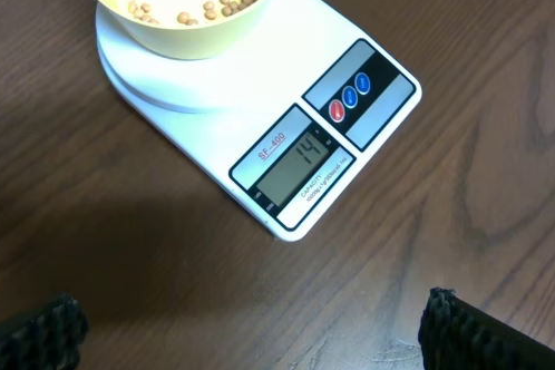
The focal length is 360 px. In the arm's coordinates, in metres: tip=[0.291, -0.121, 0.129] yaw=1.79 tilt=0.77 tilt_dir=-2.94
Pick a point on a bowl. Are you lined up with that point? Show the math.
Bowl: pixel (190, 42)
Going straight down, the gripper lands at: (248, 310)
Error right in the picture ≈ -0.036 m
Error up in the picture ≈ 0.145 m
Picture right, in the arm's axes = (cos(yaw), sin(yaw)) = (cos(1.79), sin(1.79)) = (-0.217, 0.976)
Picture up, in the arm's axes = (-sin(yaw), cos(yaw)) = (-0.976, -0.217)
Move = error right * picture right + error up * picture up = -0.036 * (-0.217, 0.976) + 0.145 * (-0.976, -0.217) = (-0.134, -0.067) m
New position = tip + move = (0.291, -0.121) + (-0.134, -0.067) = (0.157, -0.188) m
Length of the move = sqrt((-0.134)^2 + (-0.067)^2) = 0.150 m
Lined up (within 0.02 m)? 0.150 >= 0.02, so no
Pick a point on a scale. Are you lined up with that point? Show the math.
Scale: pixel (281, 112)
Going straight down, the gripper lands at: (248, 310)
Error right in the picture ≈ 0.020 m
Error up in the picture ≈ 0.125 m
Picture right, in the arm's axes = (cos(yaw), sin(yaw)) = (cos(1.79), sin(1.79)) = (-0.217, 0.976)
Picture up, in the arm's axes = (-sin(yaw), cos(yaw)) = (-0.976, -0.217)
Move = error right * picture right + error up * picture up = 0.020 * (-0.217, 0.976) + 0.125 * (-0.976, -0.217) = (-0.126, -0.008) m
New position = tip + move = (0.291, -0.121) + (-0.126, -0.008) = (0.165, -0.129) m
Length of the move = sqrt((-0.126)^2 + (-0.008)^2) = 0.126 m
Lined up (within 0.02 m)? 0.126 >= 0.02, so no
